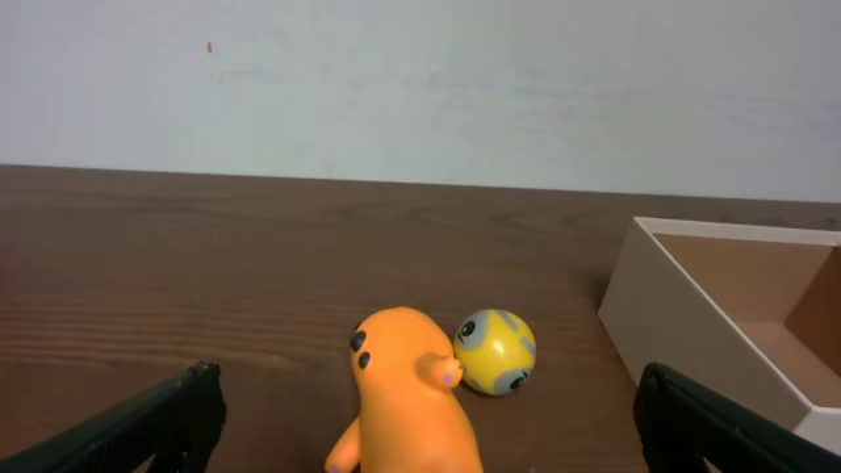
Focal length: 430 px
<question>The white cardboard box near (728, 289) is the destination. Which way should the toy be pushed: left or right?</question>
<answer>Right.</answer>
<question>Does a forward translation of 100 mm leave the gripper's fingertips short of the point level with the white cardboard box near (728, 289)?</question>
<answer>Yes.</answer>
